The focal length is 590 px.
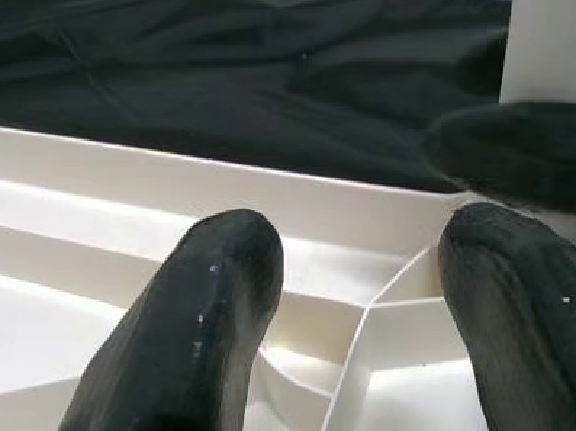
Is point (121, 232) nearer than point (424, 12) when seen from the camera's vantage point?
Yes

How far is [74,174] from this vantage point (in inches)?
10.52

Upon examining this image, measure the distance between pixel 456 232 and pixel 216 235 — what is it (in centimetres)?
3.9

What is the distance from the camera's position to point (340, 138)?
11.88 inches

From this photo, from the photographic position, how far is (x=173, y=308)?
6.7 cm

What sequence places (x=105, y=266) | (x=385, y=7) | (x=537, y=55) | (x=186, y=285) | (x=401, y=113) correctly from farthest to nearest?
(x=385, y=7) → (x=401, y=113) → (x=105, y=266) → (x=537, y=55) → (x=186, y=285)

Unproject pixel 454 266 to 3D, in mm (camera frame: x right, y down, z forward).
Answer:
(26, 8, 92)

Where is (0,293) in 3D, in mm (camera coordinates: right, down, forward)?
(-116, 31, 238)

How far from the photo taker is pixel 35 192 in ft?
0.90

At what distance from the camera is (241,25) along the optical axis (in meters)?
0.41

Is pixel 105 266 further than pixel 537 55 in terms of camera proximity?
Yes

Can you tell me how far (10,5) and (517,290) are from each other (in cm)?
51.1

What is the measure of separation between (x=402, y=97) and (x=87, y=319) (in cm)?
20.4

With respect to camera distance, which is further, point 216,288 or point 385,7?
point 385,7

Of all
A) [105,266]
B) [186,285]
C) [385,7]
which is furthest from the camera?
[385,7]

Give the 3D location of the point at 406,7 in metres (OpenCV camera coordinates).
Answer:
(0.086, -0.150, 0.414)

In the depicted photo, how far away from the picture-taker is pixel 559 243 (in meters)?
0.07

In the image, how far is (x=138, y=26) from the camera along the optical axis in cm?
42.3

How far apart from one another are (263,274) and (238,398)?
0.94 inches

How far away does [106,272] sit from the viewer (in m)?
0.22

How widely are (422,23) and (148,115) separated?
19.6 centimetres

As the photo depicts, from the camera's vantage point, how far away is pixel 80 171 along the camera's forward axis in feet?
0.87

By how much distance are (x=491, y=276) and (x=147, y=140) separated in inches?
10.48
